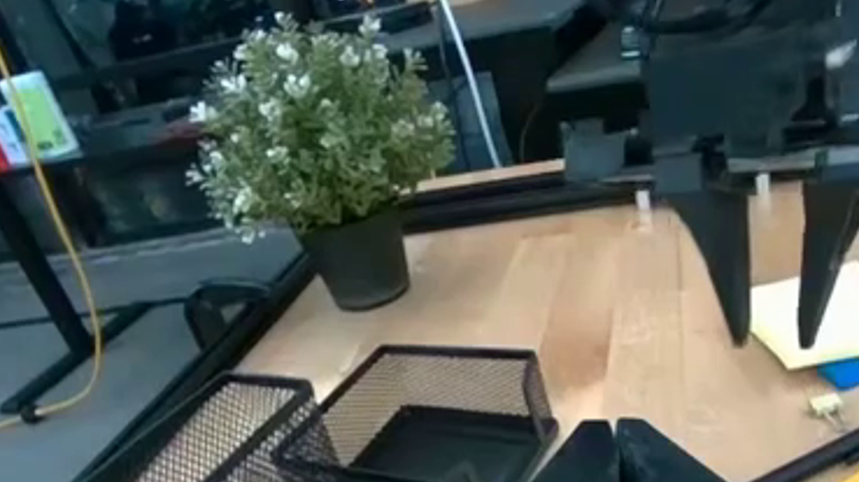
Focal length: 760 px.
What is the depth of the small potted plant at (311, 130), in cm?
51.5
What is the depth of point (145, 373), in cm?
246.9
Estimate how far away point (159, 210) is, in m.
3.42
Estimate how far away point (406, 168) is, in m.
0.54
